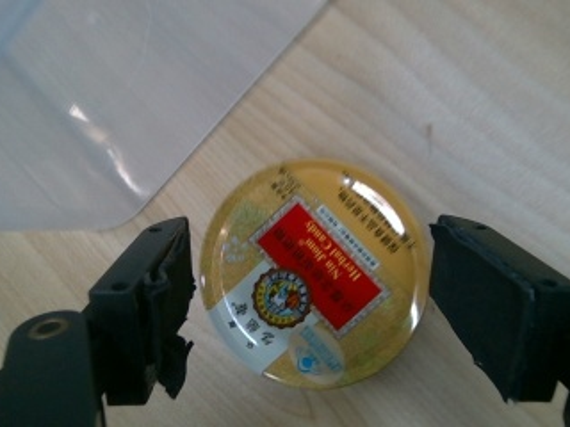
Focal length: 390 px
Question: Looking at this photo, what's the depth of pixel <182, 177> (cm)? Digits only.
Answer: 14.9

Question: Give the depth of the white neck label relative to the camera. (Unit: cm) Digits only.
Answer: no white neck label in this image

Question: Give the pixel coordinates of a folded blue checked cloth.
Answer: not in view

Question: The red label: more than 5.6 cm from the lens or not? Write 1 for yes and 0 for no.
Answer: 1

